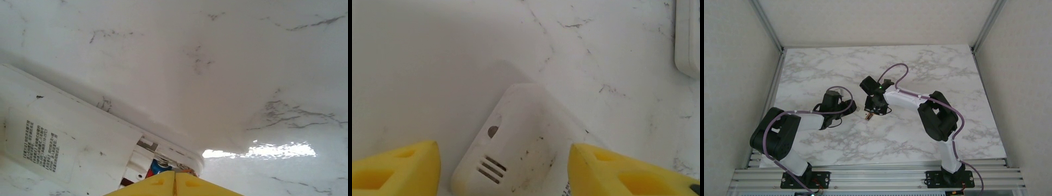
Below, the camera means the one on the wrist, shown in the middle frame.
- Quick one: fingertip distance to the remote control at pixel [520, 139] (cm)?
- 0.8 cm
